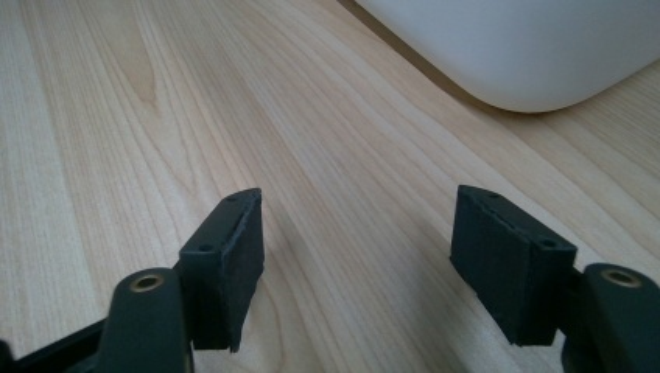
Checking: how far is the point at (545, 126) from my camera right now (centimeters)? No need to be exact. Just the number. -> 13
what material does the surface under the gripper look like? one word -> Wood
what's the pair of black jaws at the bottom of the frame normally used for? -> They close together to grip and hold objects.
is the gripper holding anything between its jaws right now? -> No, it's empty.
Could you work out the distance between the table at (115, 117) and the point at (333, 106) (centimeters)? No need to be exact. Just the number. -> 9
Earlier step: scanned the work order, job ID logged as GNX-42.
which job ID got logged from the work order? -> GNX-42
